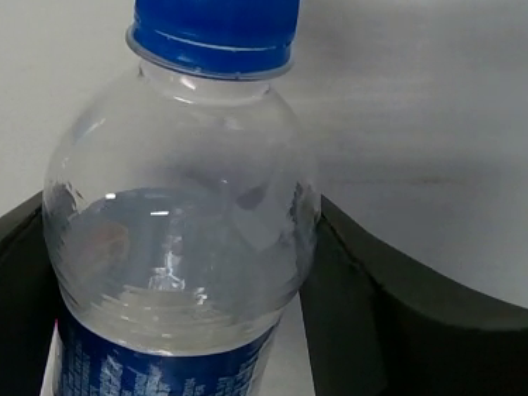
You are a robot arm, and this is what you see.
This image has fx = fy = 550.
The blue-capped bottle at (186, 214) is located 4.7 centimetres from the end effector's fingertips.
